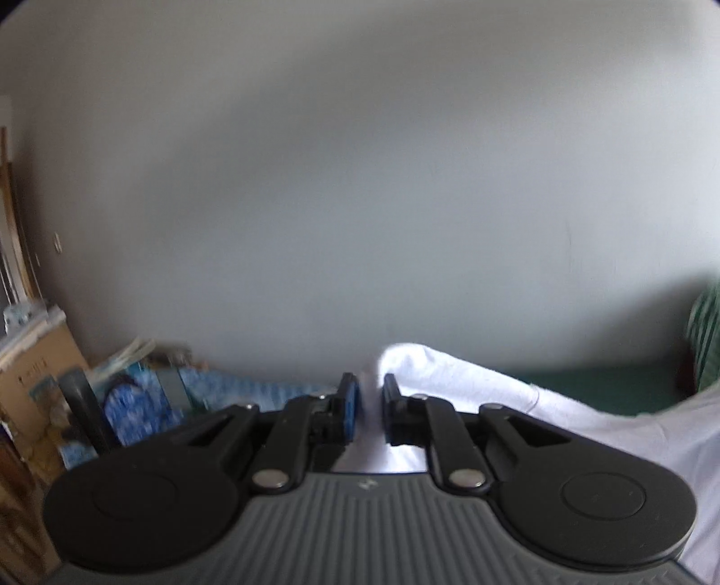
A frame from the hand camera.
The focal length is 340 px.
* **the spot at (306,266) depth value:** 53.6 cm.
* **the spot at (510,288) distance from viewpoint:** 43.0 cm.
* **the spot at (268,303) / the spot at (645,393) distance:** 64.0 cm.
